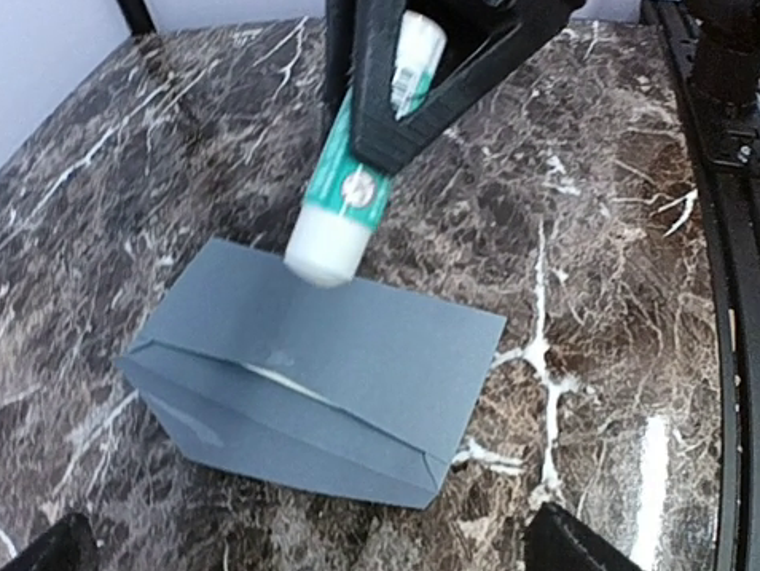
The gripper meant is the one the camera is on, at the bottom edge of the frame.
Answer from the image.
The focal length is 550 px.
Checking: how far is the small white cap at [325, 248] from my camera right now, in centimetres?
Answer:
15.1 cm.
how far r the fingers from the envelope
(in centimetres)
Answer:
20.3 cm.
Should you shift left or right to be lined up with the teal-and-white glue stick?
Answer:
Right.
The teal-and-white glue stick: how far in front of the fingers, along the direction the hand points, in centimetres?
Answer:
8.1 cm.
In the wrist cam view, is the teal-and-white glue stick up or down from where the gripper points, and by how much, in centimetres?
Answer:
4.2 cm up.
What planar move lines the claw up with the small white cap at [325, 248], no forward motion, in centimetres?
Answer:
0.4 cm to the right and 2.7 cm up.
